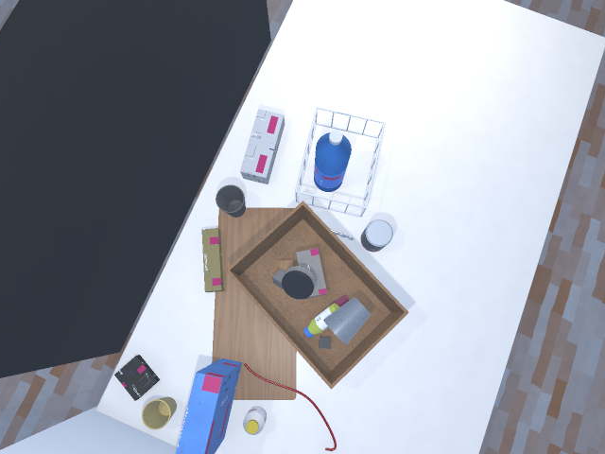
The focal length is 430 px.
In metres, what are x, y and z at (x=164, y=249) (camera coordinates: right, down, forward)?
(-0.610, 0.099, 1.934)

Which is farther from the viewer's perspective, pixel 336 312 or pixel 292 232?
pixel 292 232

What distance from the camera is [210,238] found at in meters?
1.216

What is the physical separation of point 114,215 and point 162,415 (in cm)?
63.2

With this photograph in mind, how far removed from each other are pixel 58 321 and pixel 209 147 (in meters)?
0.962

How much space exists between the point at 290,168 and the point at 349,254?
1.168 ft

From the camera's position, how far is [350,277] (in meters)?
1.228

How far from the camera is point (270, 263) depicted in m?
1.237

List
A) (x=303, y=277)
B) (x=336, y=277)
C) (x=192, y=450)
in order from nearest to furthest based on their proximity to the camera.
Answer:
(x=192, y=450), (x=303, y=277), (x=336, y=277)

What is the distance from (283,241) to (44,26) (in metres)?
0.737

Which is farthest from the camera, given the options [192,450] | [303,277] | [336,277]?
[336,277]

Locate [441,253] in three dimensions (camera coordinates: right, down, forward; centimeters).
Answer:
(40.4, 7.5, 124.4)

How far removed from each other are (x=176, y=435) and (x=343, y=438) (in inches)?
17.47

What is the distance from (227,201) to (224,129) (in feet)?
2.987

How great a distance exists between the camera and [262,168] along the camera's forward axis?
4.021 feet

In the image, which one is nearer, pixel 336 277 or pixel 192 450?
pixel 192 450

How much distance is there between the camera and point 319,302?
1.215 meters

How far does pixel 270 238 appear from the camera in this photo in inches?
44.82

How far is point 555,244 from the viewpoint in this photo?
6.538 feet

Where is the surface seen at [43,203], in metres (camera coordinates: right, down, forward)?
(-0.621, -0.055, 1.050)

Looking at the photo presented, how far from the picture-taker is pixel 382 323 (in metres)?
1.175

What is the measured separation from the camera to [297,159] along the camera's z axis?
1.300 metres
